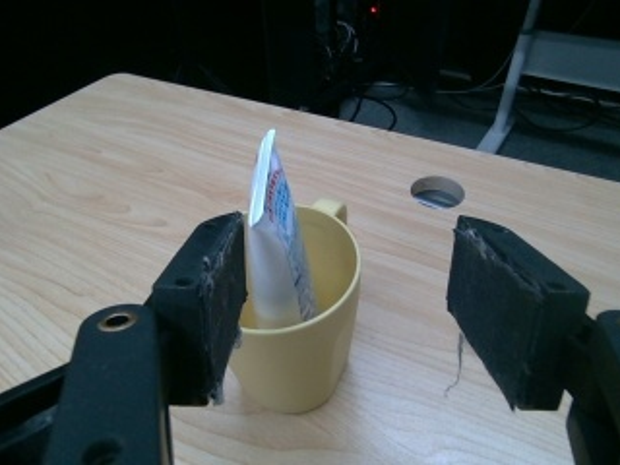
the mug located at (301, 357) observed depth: 19.9 centimetres
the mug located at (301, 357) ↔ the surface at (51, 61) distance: 119.3 centimetres
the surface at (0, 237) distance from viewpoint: 39.6 centimetres
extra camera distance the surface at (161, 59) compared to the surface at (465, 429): 112.4 centimetres
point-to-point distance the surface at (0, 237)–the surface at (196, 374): 42.1 centimetres
